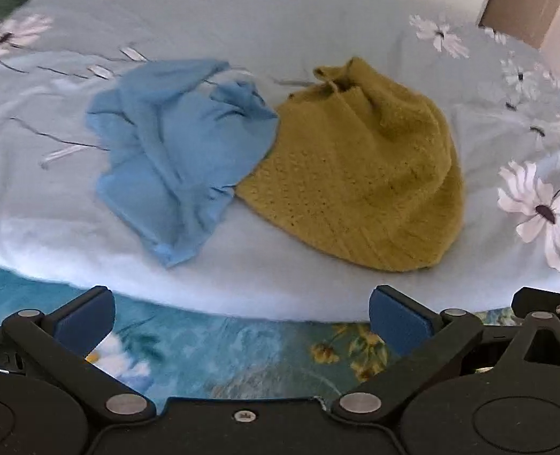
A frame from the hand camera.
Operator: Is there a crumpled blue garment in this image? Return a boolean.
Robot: true
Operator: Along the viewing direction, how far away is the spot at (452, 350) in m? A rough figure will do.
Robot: approx. 0.08 metres
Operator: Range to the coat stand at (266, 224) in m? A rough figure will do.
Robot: I can't find the coat stand in this picture.
